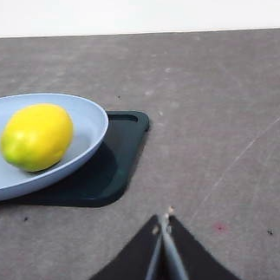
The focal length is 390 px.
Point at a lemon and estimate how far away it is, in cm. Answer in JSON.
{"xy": [36, 136], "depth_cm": 33.9}
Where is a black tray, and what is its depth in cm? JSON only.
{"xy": [113, 170], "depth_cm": 36.8}
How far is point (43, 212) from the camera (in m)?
0.33
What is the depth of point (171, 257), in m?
0.10
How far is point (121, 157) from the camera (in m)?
0.39
